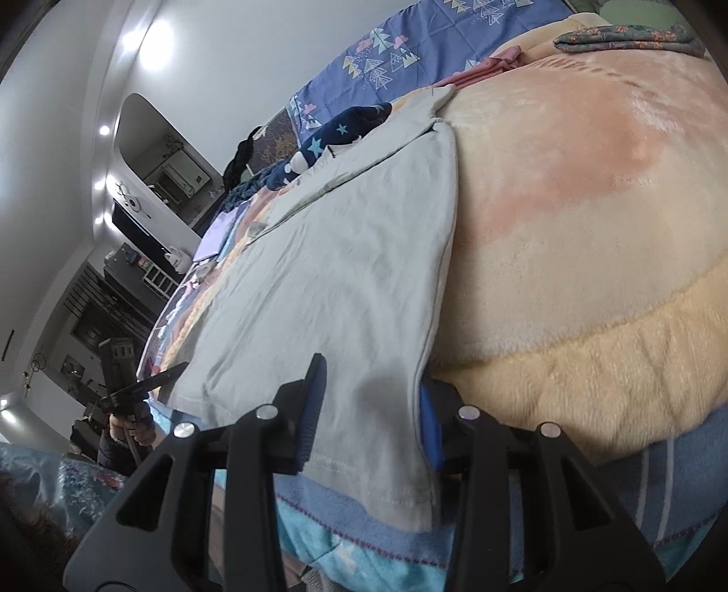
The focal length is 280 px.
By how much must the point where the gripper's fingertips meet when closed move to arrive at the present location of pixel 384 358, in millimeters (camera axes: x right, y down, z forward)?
(8, -4, -2)

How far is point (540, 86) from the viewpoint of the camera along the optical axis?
0.547 feet

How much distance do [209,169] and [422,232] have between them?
426.2 cm

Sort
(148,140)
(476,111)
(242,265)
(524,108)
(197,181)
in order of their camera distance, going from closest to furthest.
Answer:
(524,108) → (476,111) → (242,265) → (148,140) → (197,181)

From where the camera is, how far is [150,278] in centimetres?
354.7

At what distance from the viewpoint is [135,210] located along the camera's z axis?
8.642 feet

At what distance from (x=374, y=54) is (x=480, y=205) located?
1240mm

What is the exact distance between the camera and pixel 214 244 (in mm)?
1082

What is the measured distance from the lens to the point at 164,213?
8.635 feet

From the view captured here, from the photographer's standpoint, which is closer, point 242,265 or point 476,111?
point 476,111

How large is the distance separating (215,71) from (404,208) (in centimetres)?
196.5

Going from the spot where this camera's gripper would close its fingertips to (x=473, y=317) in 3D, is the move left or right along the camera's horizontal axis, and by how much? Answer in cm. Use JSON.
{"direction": "right", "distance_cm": 4.9}

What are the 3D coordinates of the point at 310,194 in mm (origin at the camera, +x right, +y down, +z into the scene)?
(-90, -156, 435)

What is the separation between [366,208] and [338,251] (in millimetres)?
54

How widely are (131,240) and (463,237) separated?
16.293ft

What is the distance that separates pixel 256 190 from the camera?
1.33 meters

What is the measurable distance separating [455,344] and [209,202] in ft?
13.68

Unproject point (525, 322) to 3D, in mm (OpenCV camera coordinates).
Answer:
(66, 14, 100)

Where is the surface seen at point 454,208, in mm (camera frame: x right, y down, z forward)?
(54, -49, 159)

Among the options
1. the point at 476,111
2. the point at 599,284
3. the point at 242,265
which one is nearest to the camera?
the point at 599,284

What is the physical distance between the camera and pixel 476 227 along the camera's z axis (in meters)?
0.15

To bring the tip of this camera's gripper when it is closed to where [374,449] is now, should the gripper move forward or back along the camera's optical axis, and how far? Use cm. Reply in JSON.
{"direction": "back", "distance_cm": 3.1}

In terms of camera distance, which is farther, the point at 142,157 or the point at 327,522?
the point at 142,157

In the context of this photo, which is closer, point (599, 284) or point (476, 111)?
point (599, 284)

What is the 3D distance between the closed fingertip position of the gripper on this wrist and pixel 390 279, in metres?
0.06

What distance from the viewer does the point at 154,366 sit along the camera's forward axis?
0.65 m

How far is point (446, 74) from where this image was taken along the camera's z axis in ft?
2.70
